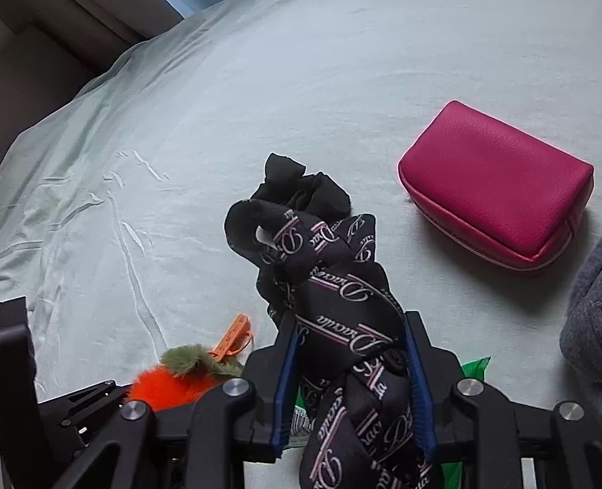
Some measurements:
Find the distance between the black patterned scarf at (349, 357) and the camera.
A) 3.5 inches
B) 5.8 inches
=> A
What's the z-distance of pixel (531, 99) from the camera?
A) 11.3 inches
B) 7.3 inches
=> B
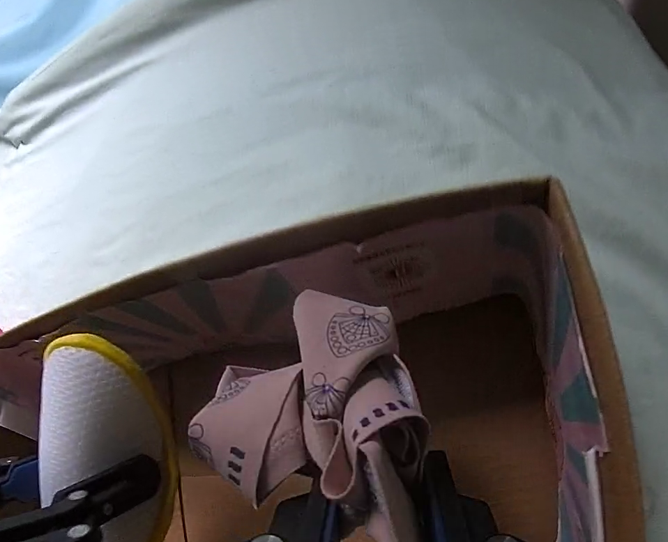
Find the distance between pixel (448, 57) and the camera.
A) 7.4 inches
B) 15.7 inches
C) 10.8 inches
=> C
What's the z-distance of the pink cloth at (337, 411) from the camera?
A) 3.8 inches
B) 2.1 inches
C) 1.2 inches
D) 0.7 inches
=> A
